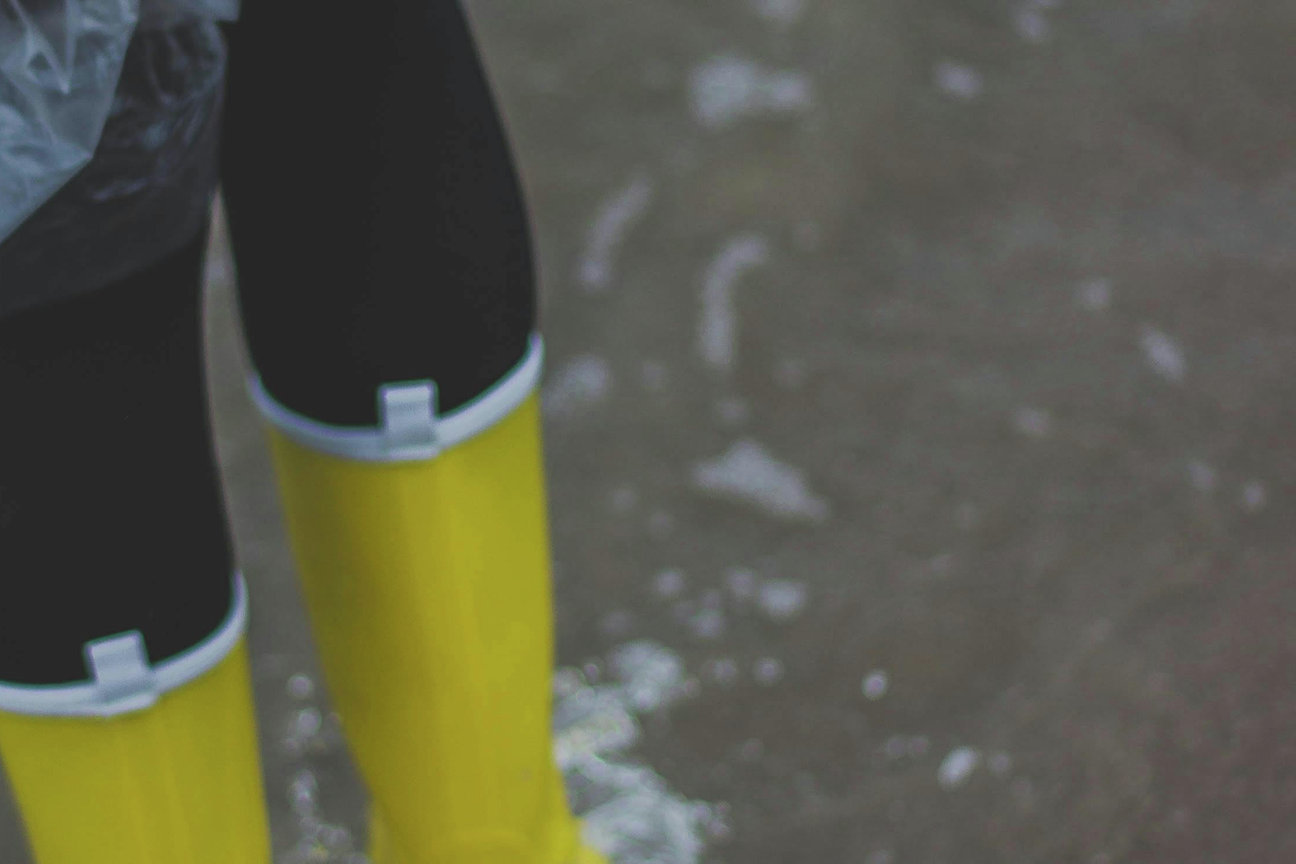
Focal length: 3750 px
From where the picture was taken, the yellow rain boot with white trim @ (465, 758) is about 166.8 centimeters away.
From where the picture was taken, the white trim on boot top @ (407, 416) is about 162.1 centimeters away.
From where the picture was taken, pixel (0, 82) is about 142.4 centimeters away.
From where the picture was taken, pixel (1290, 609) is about 198.3 centimeters away.
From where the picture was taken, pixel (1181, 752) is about 190.6 centimeters away.
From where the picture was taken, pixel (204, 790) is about 158.9 centimeters away.
